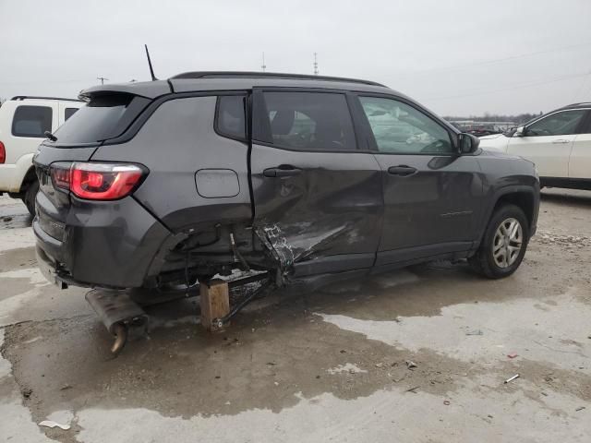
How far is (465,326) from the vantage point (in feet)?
12.2

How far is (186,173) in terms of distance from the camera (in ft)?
9.75

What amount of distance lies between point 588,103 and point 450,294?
21.7 ft

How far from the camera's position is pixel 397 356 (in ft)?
10.6

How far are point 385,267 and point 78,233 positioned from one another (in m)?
2.41

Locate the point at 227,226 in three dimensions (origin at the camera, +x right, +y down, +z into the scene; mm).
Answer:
(-473, 35, 3283)

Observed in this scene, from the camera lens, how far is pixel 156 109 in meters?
3.01

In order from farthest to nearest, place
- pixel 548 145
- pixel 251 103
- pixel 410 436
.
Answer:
pixel 548 145 → pixel 251 103 → pixel 410 436

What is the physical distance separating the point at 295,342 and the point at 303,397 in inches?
27.2

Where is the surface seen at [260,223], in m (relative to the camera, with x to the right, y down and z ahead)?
(-0.24, 0.02, 3.33)

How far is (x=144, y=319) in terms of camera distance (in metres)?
3.26

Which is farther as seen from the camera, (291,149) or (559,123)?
(559,123)

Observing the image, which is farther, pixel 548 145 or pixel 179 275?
pixel 548 145

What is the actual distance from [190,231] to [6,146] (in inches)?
218

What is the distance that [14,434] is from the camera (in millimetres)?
2461

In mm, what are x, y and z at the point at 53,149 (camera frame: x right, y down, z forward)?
(-1654, -495, 3219)

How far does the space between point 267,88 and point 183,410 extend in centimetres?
224

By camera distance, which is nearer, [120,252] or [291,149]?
[120,252]

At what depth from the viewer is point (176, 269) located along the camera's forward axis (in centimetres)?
327

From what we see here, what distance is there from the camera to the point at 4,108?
7.25 meters

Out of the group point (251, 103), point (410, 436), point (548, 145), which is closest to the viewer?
point (410, 436)

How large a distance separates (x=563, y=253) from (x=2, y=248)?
701cm

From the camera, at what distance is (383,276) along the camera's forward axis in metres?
4.92
